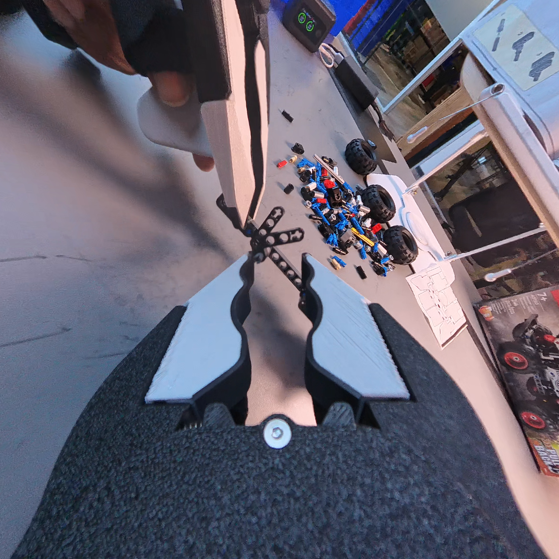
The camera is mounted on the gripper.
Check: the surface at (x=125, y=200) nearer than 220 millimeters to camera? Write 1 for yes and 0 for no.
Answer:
1
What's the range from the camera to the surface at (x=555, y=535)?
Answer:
31.0 centimeters.
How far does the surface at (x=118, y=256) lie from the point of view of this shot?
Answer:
13.3 centimeters.
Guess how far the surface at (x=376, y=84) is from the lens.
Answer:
387.2 centimeters.
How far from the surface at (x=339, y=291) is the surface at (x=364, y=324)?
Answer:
2.0 centimeters.
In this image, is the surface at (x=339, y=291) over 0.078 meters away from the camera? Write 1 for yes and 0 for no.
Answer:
1
